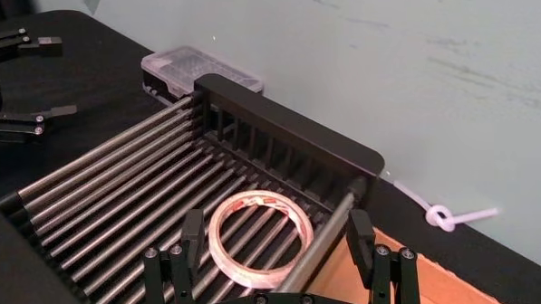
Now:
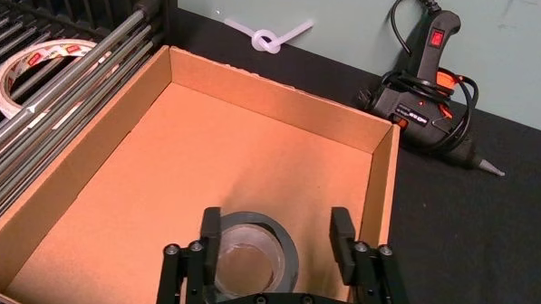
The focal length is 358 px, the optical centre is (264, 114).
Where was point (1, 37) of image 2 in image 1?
[207, 174]
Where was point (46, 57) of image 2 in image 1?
[246, 204]
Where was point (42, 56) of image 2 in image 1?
[243, 203]
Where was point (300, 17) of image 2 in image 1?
[483, 202]
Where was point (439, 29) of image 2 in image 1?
out of view
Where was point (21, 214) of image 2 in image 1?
out of view
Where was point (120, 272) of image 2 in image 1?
out of view
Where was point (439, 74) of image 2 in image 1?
out of view
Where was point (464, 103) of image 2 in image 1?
out of view
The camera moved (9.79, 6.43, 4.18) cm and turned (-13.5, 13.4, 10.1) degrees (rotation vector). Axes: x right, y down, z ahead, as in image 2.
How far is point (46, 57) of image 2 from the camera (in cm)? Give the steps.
Match in image 1: (246, 204)
Lens distortion: small
Corrected for the turn = (246, 204) rotated by (13.5, -13.4, -10.1) degrees = (171, 129)
Parallax in x = 171 − 46 = 125 px
Pixels from centre = 171 − 264 = -93 px
Depth = (focal length × move right − pixels from centre × move ahead) ÷ parallax = (358 × 9.79 − (-93) × 4.18) ÷ 125 = (3504.82 − (-388.74)) ÷ 125 = 3893.56 ÷ 125 = 31.1 cm
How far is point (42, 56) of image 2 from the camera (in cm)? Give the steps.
Match in image 1: (243, 203)
Lens distortion: small
Corrected for the turn = (243, 203) rotated by (13.5, -13.4, -10.1) degrees = (167, 128)
Parallax in x = 167 − 42 = 125 px
Pixels from centre = 167 − 264 = -97 px
Depth = (focal length × move right − pixels from centre × move ahead) ÷ parallax = (358 × 9.79 − (-97) × 4.18) ÷ 125 = (3504.82 − (-405.46)) ÷ 125 = 3910.28 ÷ 125 = 31.3 cm
